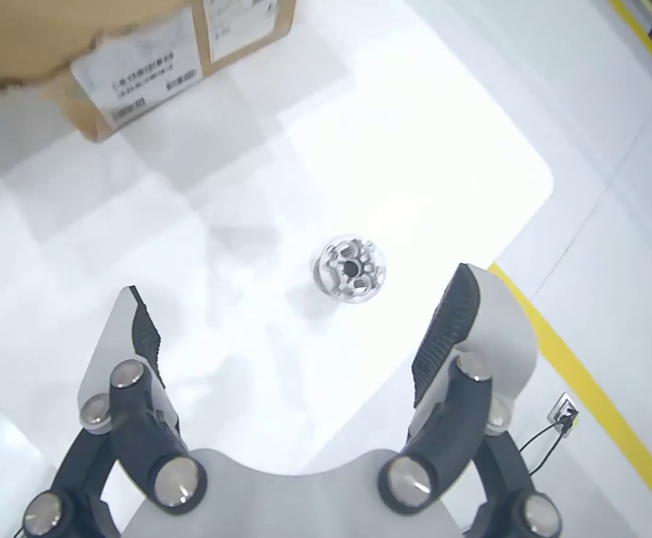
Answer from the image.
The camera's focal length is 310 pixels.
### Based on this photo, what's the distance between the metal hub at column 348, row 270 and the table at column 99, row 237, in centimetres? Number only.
22.8

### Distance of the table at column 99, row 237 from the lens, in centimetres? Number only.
26.9

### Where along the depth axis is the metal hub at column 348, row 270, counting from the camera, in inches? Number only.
10.1

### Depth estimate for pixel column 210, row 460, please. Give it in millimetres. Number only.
62

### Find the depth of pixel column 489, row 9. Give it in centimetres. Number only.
121.3

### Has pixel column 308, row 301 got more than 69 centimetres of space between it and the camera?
no

